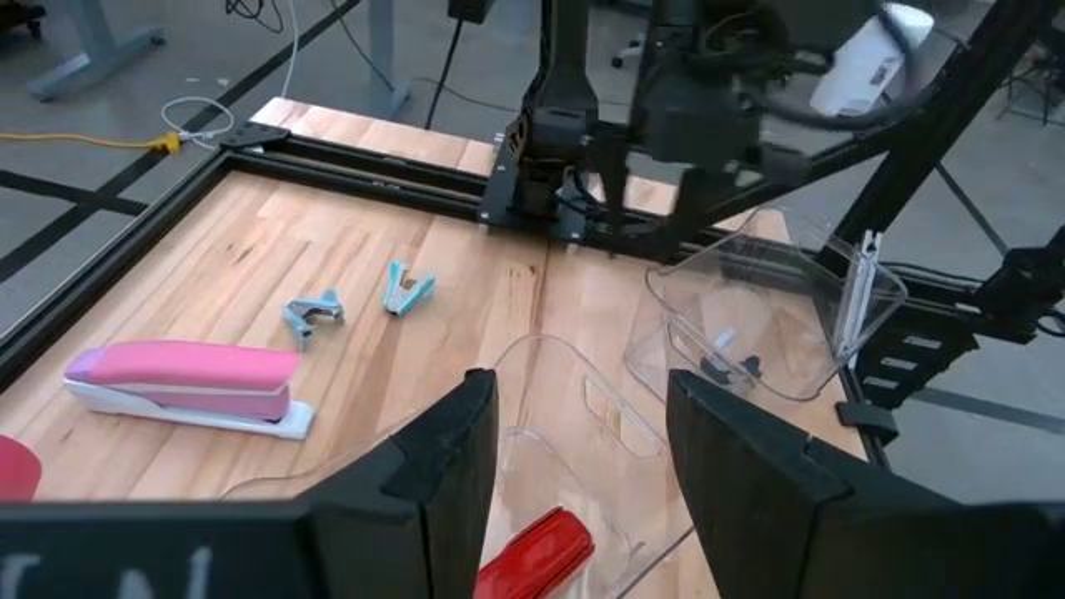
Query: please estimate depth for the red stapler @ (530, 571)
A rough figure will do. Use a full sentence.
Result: The red stapler @ (530, 571) appears at a camera distance of 13 in.
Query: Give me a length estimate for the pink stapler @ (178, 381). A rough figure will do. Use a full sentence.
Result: The physical length of the pink stapler @ (178, 381) comes to roughly 6 in.
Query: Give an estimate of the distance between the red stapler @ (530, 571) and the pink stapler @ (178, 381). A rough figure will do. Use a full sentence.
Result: The actual distance between the red stapler @ (530, 571) and the pink stapler @ (178, 381) is close to 11 in.
